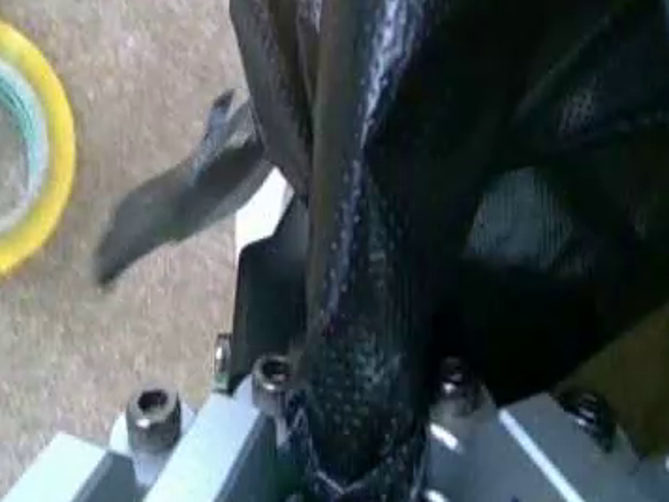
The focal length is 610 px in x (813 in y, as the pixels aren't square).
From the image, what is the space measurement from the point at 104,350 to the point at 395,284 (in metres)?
0.367

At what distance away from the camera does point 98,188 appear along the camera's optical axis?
42.2 cm

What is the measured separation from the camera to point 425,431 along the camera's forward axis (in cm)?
10.0

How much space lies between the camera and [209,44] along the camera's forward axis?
47.8cm

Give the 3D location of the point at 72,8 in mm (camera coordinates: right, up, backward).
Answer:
(-191, 133, -422)

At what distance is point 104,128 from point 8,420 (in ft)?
0.537

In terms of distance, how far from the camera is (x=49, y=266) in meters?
0.400

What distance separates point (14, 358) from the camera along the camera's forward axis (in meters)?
0.383

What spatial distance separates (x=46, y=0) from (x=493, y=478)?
1.392 ft

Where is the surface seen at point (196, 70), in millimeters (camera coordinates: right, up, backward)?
(-110, 107, -471)

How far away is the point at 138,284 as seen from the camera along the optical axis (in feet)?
1.415

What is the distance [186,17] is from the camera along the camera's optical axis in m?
0.470

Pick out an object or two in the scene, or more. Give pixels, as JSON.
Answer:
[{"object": "bag", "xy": [382, 264]}]

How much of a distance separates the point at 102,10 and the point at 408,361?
41.2 centimetres

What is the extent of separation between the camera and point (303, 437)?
100 millimetres
